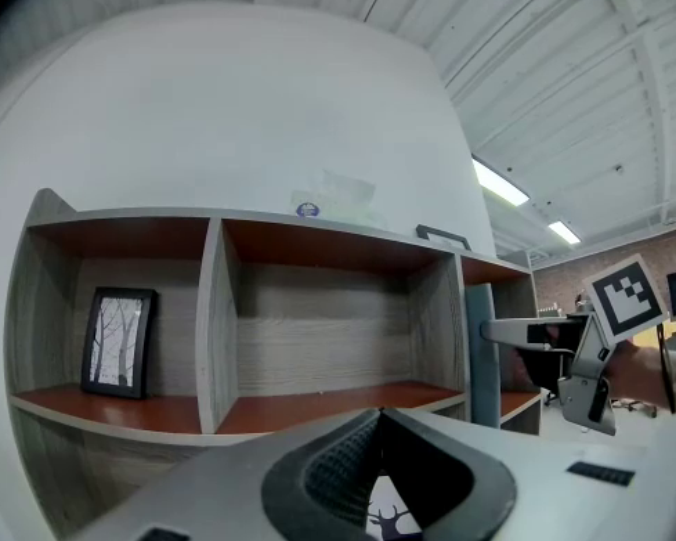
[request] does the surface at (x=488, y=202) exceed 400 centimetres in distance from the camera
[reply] no
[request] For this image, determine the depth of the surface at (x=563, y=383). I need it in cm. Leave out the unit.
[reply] 11.7
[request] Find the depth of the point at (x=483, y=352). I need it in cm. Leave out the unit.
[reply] 23.0
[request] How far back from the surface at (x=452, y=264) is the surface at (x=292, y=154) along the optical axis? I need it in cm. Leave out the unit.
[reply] 13.6
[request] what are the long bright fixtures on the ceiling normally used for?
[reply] lighting up the room
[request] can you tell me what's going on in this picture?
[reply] a gripper is in front of a grey wooden shelving unit with reddish-brown shelf surfaces, with a framed tree picture on the left and another gripper-like device with a black and white marker on the right.
